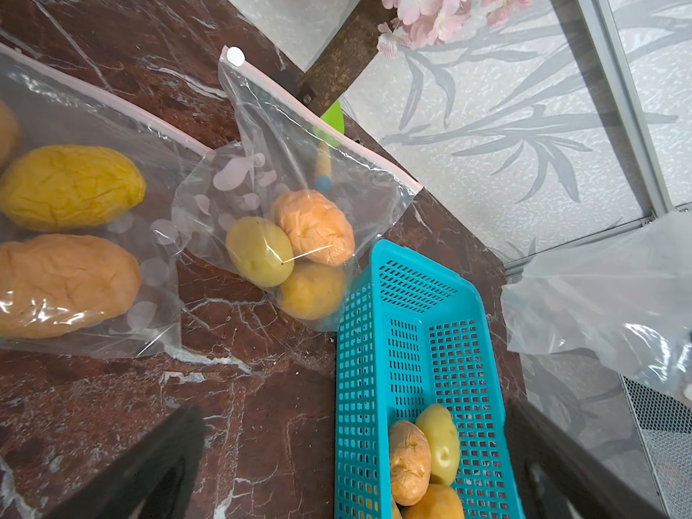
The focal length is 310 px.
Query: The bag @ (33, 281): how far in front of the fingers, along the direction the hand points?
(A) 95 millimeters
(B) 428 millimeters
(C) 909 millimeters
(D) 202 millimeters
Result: (A) 95 millimeters
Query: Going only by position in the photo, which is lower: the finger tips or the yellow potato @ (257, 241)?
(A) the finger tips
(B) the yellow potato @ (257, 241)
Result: (A) the finger tips
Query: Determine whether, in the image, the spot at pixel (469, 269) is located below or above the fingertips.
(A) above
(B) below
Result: (A) above
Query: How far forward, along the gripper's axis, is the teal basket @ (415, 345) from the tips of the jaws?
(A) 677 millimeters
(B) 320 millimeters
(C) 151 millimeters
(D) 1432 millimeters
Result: (B) 320 millimeters
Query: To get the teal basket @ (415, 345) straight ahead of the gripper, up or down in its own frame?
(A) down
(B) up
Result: (A) down
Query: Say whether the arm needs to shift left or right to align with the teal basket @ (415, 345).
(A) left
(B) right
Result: (B) right
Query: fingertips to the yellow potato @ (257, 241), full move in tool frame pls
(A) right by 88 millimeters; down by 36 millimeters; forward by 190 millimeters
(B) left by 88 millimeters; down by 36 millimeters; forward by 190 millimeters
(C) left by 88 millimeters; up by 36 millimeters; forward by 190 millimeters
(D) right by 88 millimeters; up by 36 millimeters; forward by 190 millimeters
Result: (B) left by 88 millimeters; down by 36 millimeters; forward by 190 millimeters
